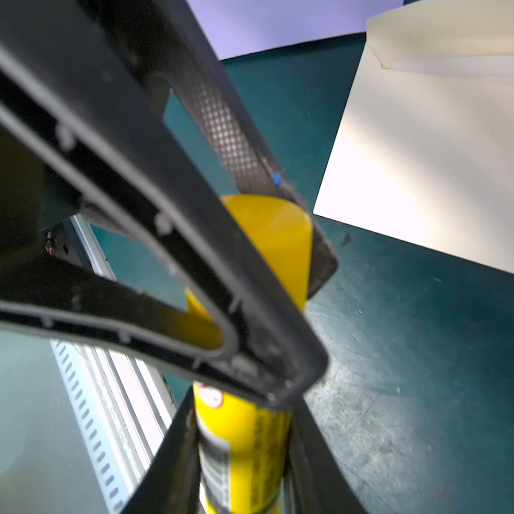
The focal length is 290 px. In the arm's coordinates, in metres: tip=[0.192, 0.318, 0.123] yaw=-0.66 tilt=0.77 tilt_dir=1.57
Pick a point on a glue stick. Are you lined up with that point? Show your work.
Glue stick: pixel (244, 427)
Spot straight below the gripper: (248, 406)
Error right in the picture ≈ 0.011 m
Error up in the picture ≈ 0.006 m (measured in the arm's xy plane; from this camera angle, the point appears below the landing spot)
Picture right, in the arm's axes = (cos(yaw), sin(yaw)) = (cos(-0.66), sin(-0.66)) = (0.790, -0.613)
Picture up, in the arm's axes = (-sin(yaw), cos(yaw)) = (0.613, 0.790)
Move = error right × picture right + error up × picture up = 0.011 × (0.790, -0.613) + 0.006 × (0.613, 0.790) = (0.012, -0.002) m
Goal = tip + move = (0.192, 0.318) + (0.012, -0.002) = (0.204, 0.316) m
Distance to move = √(0.012² + (-0.002)²) = 0.012 m
Lined up (within 0.02 m)? 0.012 < 0.02, so yes
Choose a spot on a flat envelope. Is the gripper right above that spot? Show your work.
Flat envelope: pixel (489, 169)
Spot straight below the gripper: (248, 406)
Error right in the picture ≈ 0.088 m
Error up in the picture ≈ 0.094 m
Picture right, in the arm's axes = (cos(yaw), sin(yaw)) = (cos(-0.66), sin(-0.66)) = (0.790, -0.613)
Picture up, in the arm's axes = (-sin(yaw), cos(yaw)) = (0.613, 0.790)
Move = error right × picture right + error up × picture up = 0.088 × (0.790, -0.613) + 0.094 × (0.613, 0.790) = (0.127, 0.020) m
Goal = tip + move = (0.192, 0.318) + (0.127, 0.020) = (0.319, 0.338) m
Distance to move = √(0.127² + 0.020²) = 0.129 m
Lined up (within 0.02 m)? 0.129 ≥ 0.02, so no
